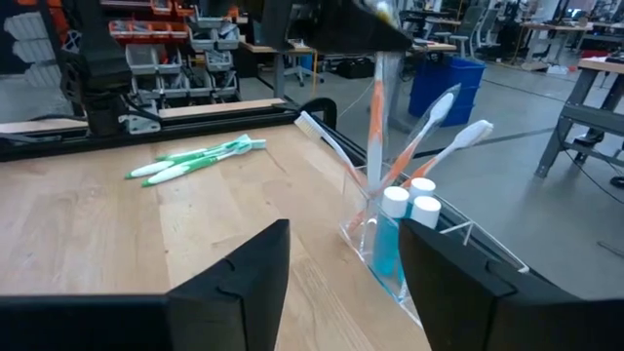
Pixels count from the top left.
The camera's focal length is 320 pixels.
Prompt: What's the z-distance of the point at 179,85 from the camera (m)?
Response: Approx. 2.026 m

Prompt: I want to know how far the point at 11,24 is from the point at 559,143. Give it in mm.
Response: Approx. 3725 mm

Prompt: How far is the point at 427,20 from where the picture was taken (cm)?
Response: Approx. 447.5 cm

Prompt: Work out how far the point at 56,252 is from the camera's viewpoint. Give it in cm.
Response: Approx. 32.7 cm

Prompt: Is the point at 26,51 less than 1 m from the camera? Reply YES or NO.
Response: NO

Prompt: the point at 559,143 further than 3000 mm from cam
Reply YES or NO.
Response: NO

